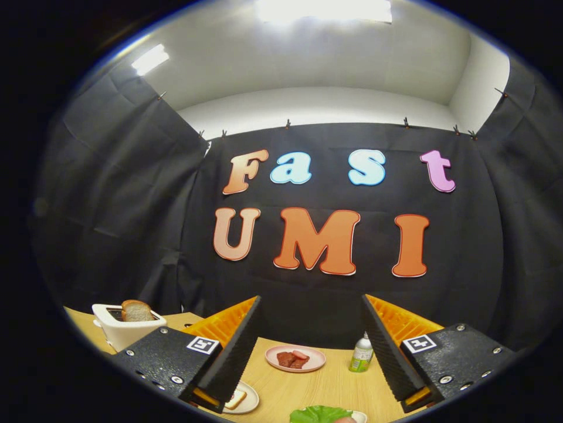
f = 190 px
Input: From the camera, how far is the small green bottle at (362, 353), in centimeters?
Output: From the lens, the small green bottle at (362, 353) is about 34.7 centimetres away.
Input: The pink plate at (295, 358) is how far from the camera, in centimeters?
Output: The photo places the pink plate at (295, 358) at a depth of 44.7 centimetres.
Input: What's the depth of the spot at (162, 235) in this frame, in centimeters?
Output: The distance between the lens and the spot at (162, 235) is 108.7 centimetres.
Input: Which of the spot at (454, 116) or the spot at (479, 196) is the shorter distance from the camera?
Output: Between the spot at (454, 116) and the spot at (479, 196), the lens is nearest to the spot at (479, 196).
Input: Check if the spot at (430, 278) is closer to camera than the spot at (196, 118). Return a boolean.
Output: True
